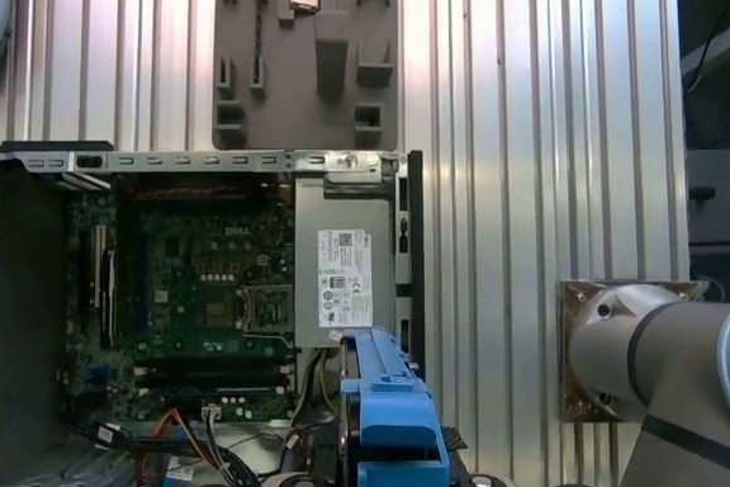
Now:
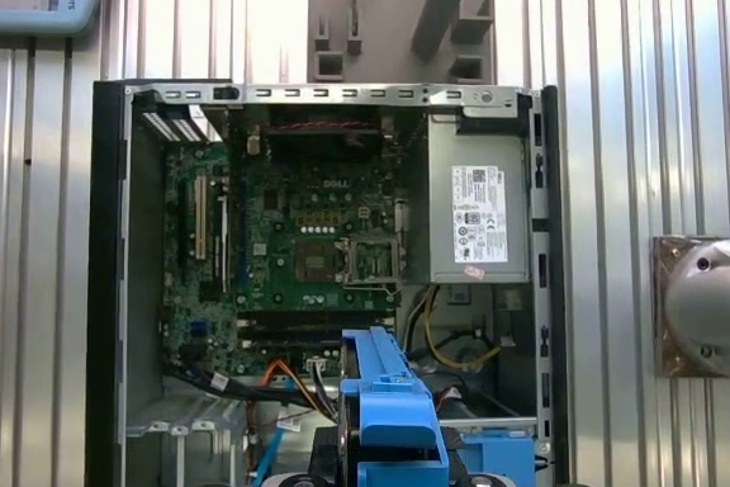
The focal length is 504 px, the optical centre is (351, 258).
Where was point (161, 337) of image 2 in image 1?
[61, 385]
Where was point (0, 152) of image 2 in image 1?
out of view
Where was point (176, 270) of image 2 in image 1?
[77, 318]
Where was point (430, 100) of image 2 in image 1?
[293, 166]
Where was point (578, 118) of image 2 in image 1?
[486, 161]
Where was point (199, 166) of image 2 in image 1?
[102, 214]
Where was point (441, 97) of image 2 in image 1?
[305, 162]
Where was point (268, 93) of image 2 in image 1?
[130, 161]
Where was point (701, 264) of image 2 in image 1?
[602, 310]
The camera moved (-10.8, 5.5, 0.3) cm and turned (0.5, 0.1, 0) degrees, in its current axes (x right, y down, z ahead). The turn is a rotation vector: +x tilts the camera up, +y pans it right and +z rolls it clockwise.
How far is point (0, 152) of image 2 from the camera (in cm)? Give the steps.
In image 1: out of view, so can't triangulate
Estimated depth ≈ 54.4 cm
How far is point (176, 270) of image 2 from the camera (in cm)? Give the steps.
In image 1: (77, 318)
Lens distortion: small
Without the rotation = (77, 318) rotated by (-0.5, -0.1, 0) degrees = (76, 323)
Shift in x = 76 - 176 = -100 px
Pixels from centre = 76 - 351 = -275 px
Depth = (focal length · move right - pixels from centre · move ahead) / shift = (504 · (-10.8) - (-275) · 0.3) / (-100) = (-5443.2 - (-82.5)) / (-100) = -5360.7 / (-100) = 53.6 cm
